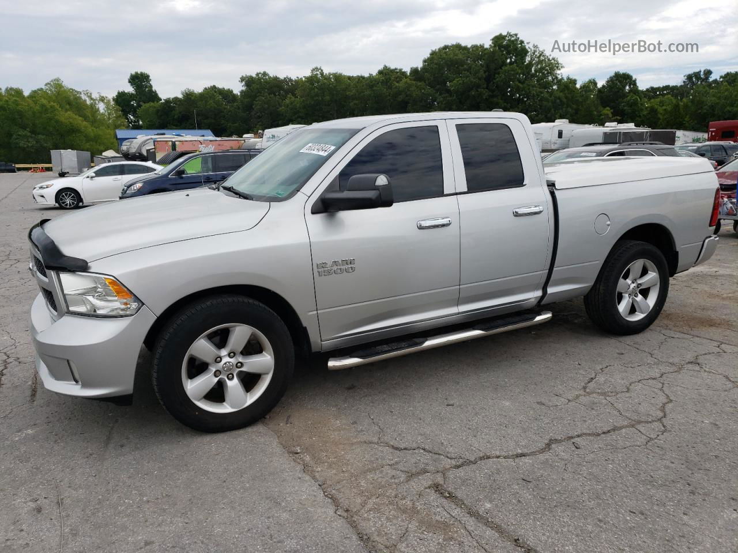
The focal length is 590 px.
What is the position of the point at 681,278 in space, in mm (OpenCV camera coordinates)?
(3985, 26, 7520)

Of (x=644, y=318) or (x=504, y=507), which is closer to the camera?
(x=504, y=507)

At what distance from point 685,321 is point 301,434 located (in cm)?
413

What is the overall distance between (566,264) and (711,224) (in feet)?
5.85

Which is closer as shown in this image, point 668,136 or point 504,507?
point 504,507

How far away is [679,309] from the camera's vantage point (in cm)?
614

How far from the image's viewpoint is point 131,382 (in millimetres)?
3279

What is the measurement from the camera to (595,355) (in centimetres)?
484

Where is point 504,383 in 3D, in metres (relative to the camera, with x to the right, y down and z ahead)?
(0.99, 0.78, 4.30)

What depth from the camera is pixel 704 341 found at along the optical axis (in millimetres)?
5160

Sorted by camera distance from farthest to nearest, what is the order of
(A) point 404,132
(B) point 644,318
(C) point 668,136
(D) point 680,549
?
(C) point 668,136 > (B) point 644,318 > (A) point 404,132 > (D) point 680,549

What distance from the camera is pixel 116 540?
8.63ft

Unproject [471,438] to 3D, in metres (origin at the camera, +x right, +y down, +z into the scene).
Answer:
(0.61, 0.96, 3.49)

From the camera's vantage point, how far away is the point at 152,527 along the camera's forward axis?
2717 millimetres

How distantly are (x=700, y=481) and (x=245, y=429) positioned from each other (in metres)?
2.53

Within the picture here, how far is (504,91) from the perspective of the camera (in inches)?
2699

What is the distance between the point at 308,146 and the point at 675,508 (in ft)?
10.3

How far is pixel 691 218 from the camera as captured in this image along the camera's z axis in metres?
5.28

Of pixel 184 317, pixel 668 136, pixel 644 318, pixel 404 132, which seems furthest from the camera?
pixel 668 136

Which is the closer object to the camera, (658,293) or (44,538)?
(44,538)

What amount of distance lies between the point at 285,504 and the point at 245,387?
0.99 metres

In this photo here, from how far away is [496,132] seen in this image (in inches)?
176

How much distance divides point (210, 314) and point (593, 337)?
349 centimetres
